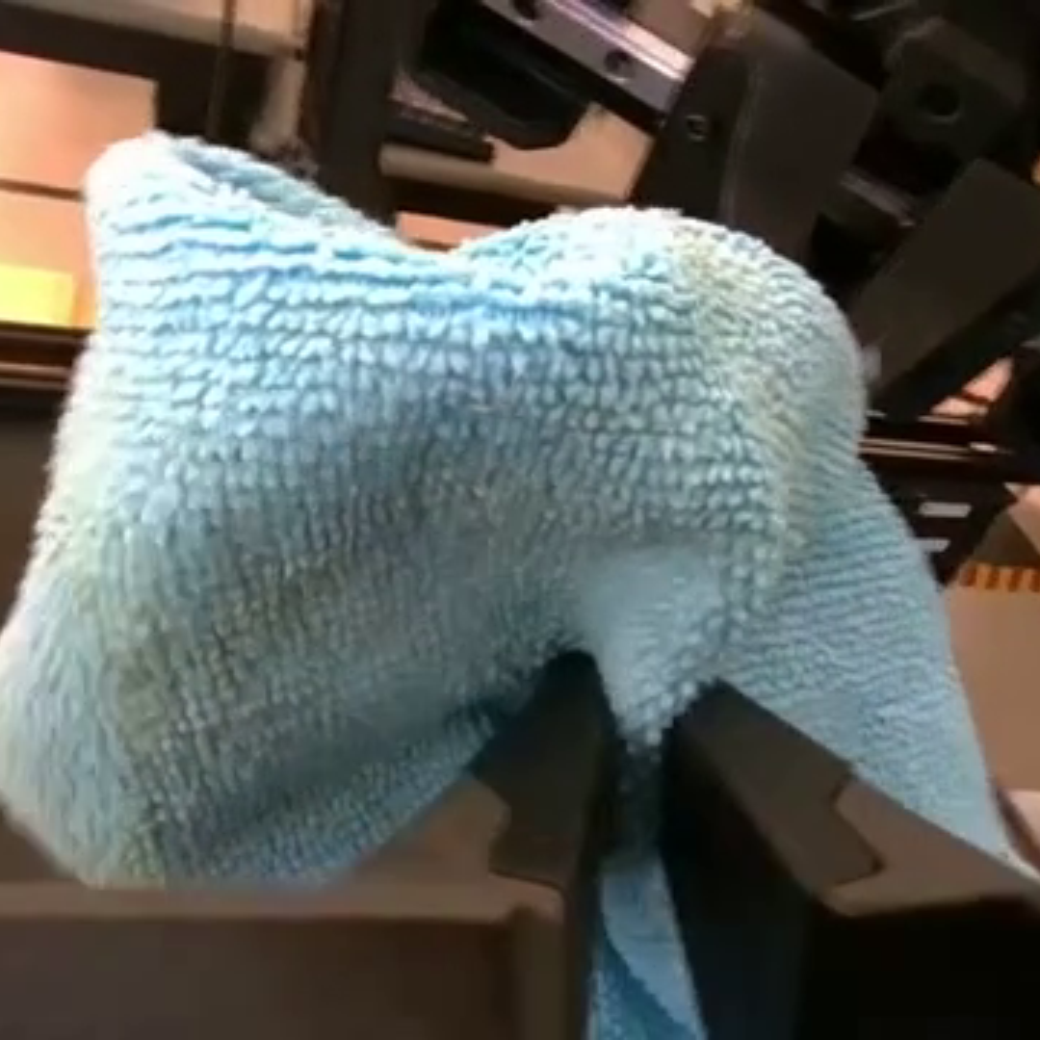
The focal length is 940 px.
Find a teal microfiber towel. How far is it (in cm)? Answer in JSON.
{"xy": [434, 466], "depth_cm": 9.1}
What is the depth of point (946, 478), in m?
0.76
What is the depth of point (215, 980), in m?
0.04
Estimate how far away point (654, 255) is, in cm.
9.1
